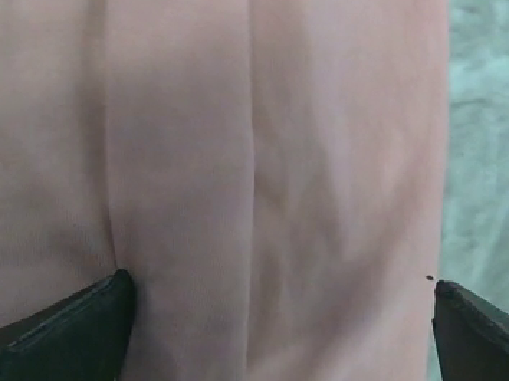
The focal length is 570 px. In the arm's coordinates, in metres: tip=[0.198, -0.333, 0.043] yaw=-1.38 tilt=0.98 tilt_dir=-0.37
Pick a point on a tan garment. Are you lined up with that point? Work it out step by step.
Tan garment: pixel (166, 76)
Going straight down, the gripper lands at: (242, 278)
Gap right in the image ≈ -0.021 m
Gap up in the image ≈ 0.056 m
Image right, in the arm's axes = (cos(yaw), sin(yaw)) = (cos(-1.38), sin(-1.38)) = (0.190, -0.982)
Image up, in the arm's axes = (-sin(yaw), cos(yaw)) = (0.982, 0.190)
Move = gap right * image right + gap up * image up = -0.021 * (0.190, -0.982) + 0.056 * (0.982, 0.190) = (0.051, 0.031) m
Target = tip + move = (0.198, -0.333) + (0.051, 0.031) = (0.249, -0.302) m
Length of the move = sqrt(0.051^2 + 0.031^2) = 0.060 m
Lined up (within 0.02 m)? 0.060 >= 0.02, so no
